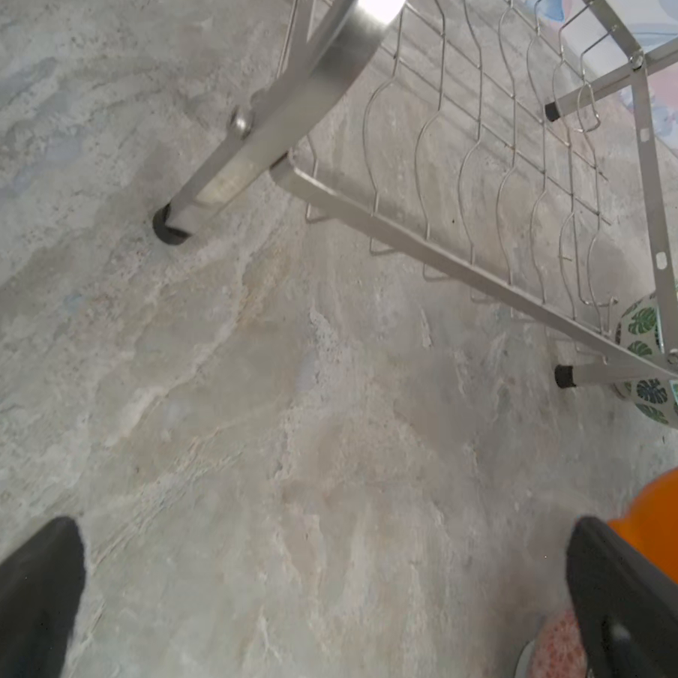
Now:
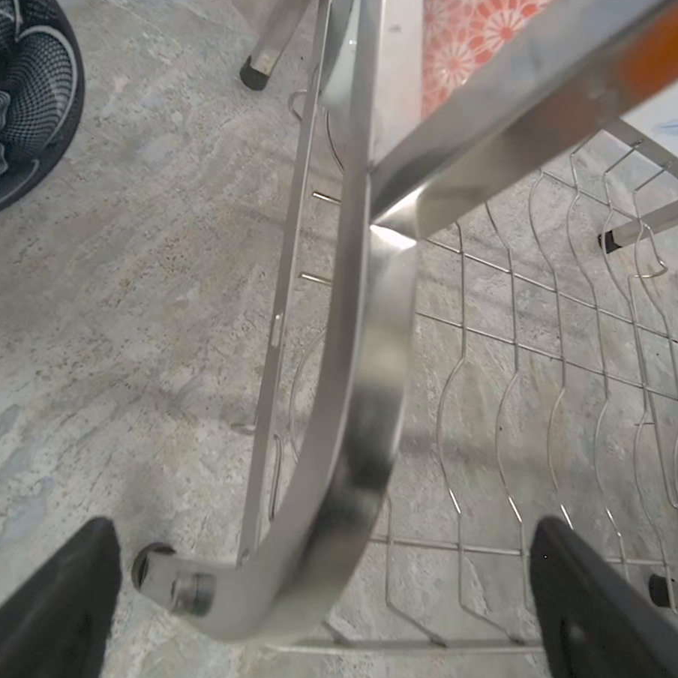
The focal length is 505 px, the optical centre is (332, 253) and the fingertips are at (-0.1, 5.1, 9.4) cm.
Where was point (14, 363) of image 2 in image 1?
[52, 24]
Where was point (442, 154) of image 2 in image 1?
out of view
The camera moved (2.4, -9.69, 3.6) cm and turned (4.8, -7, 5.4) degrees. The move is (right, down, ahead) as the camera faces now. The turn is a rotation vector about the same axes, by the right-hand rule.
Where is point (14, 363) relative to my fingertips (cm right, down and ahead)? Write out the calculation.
Same point in image 1: (52, 24)
Lens distortion: small, but non-square pixels can throw off triangulation
Estimated depth ≈ 18.7 cm
Right of the camera ≈ -11.8 cm
Down from the camera ≈ 3.8 cm
Offset = (right, down, depth) - fingertips = (-11.8, 3.8, 18.7) - (-0.1, 5.1, 9.4) = (-11.7, -1.3, 9.3) cm
Is that point where the fingertips would close? no
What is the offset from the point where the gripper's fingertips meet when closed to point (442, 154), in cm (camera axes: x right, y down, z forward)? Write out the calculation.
Same point in image 1: out of view, so can't triangulate
Estimated depth ≈ 8.7 cm
Right of the camera = (x - centre x) · depth / focal length = (442 - 332) · 8.7 / 505 = 1.9 cm
Down from the camera = (y - centre y) · depth / focal length = (154 - 253) · 8.7 / 505 = -1.7 cm
Offset = (right, down, depth) - fingertips = (1.9, -1.7, 8.7) - (-0.1, 5.1, 9.4) = (2.0, -6.8, -0.7) cm
Is that point where the fingertips would close? no
